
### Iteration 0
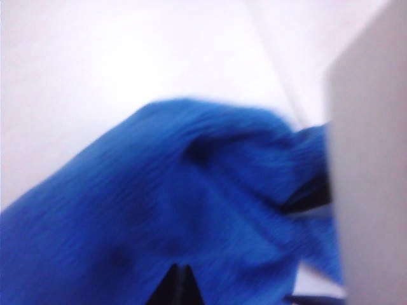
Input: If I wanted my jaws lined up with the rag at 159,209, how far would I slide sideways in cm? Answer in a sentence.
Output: Lining my fingers up with the rag at 159,209 takes a sideways move of 1.4 centimetres to the left.

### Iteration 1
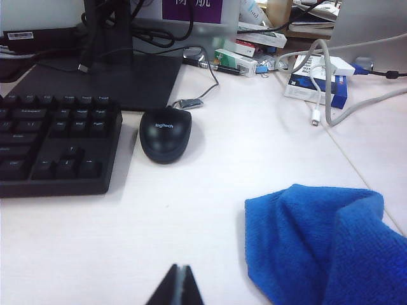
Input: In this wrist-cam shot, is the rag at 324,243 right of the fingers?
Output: yes
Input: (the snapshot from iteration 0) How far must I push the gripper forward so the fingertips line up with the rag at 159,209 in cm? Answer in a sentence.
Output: Ignoring sideways offset, the rag at 159,209 is ahead of the fingertips along the gripper's axis by 3.8 centimetres.
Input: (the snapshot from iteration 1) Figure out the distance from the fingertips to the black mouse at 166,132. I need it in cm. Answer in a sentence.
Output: Measured at the fingertips, my distance to the black mouse at 166,132 is 23.9 centimetres.
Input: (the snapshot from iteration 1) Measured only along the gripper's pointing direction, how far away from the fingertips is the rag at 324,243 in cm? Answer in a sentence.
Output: Ignoring sideways offset, the rag at 324,243 is ahead of the fingertips along the gripper's axis by 9.7 centimetres.
